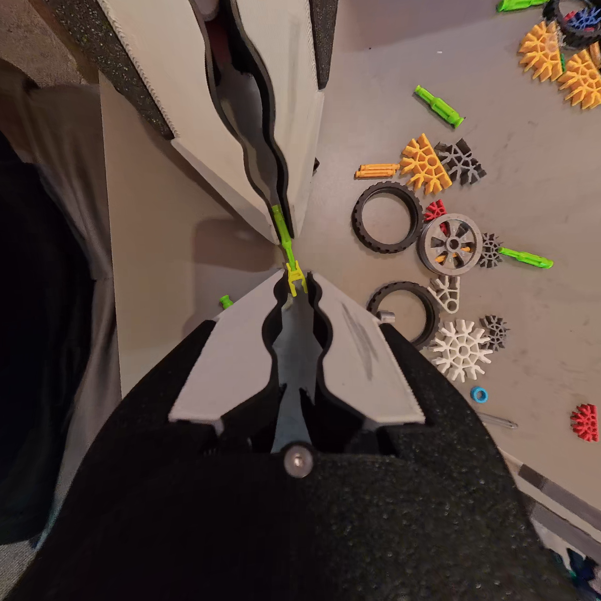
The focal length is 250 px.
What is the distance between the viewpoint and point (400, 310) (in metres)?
0.161

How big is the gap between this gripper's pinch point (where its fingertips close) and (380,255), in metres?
0.053

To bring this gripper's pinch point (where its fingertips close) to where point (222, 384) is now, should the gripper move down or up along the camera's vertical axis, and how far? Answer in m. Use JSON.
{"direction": "down", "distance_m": 0.039}

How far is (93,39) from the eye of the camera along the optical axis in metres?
0.076

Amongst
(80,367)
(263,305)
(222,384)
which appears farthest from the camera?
(80,367)

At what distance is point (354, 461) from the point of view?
0.051 meters

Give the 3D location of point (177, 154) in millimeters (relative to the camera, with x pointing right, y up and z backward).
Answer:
(-76, 90, -155)

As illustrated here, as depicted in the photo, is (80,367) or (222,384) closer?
(222,384)

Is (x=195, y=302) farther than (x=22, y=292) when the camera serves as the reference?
No

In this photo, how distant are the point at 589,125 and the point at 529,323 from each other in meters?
0.147

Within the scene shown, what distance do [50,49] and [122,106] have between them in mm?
1287

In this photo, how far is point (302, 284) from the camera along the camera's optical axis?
0.487 feet

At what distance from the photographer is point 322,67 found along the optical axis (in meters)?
0.095

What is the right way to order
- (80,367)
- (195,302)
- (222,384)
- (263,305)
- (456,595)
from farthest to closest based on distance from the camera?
(80,367)
(195,302)
(263,305)
(222,384)
(456,595)

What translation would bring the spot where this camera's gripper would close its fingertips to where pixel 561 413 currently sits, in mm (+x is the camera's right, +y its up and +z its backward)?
(170, -88, -12)

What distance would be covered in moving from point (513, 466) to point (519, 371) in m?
0.064

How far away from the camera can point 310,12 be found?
8.6 centimetres

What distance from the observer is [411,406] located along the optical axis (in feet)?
0.218

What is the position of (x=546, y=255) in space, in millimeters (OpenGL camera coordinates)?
(165, 30, -170)

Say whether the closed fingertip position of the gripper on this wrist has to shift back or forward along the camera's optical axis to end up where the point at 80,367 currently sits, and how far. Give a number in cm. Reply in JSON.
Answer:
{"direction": "forward", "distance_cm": 6.3}

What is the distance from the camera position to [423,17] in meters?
0.171

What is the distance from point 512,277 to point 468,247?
38 mm

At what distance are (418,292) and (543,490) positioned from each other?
4.03 inches

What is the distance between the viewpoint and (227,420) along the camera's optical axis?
6.3cm

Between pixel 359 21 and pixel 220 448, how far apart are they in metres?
0.252

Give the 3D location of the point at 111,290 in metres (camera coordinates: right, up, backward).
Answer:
(-0.176, 0.010, -0.235)

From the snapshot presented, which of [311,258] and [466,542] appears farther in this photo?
[311,258]
